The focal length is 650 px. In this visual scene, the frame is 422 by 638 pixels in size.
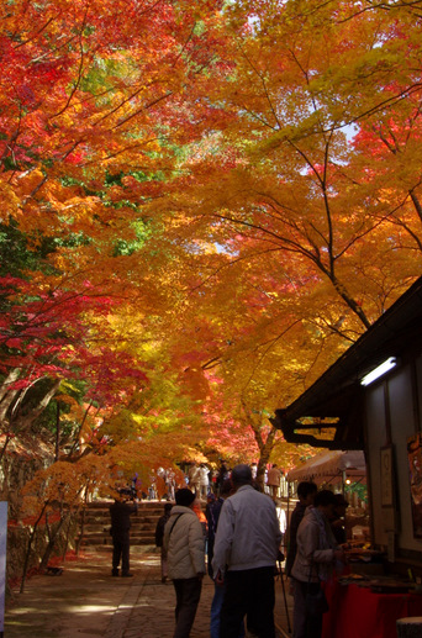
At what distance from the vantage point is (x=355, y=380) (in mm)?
7806

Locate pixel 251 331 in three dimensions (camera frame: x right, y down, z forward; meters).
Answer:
(0.72, 0.22, 11.80)

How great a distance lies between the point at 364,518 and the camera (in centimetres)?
1739

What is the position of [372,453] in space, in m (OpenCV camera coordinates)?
(2.21, 1.84, 9.00)

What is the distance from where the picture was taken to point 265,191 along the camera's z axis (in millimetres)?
9226

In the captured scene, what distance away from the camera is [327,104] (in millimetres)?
7317

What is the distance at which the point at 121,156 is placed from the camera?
11.7m

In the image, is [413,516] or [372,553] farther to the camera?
[372,553]

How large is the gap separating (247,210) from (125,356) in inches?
208

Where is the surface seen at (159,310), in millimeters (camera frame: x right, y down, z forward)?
(-963, -162, 12263)

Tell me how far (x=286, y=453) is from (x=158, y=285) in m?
13.2

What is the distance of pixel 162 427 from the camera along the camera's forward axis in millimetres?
17639

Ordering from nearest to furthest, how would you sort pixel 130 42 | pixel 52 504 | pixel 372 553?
pixel 372 553 → pixel 130 42 → pixel 52 504

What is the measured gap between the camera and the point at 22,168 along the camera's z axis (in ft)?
43.9

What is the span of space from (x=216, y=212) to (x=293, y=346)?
318 centimetres

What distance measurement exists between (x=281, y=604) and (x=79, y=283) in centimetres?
690

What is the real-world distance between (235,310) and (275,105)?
3.69 m

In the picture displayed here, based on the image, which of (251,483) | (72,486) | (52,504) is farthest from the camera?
(52,504)

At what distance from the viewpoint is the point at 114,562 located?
1532 cm

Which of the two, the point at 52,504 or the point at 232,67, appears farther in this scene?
the point at 52,504

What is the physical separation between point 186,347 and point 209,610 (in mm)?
6171

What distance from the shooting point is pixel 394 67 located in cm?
670

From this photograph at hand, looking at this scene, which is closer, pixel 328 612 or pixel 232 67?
pixel 328 612
